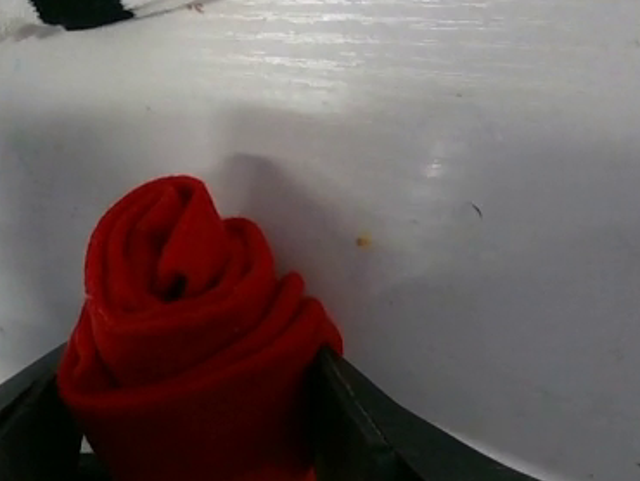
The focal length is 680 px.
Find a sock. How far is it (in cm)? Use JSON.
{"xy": [192, 348], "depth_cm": 11.8}
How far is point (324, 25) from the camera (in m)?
0.116
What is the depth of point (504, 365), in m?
0.127
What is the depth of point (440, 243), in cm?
12.3
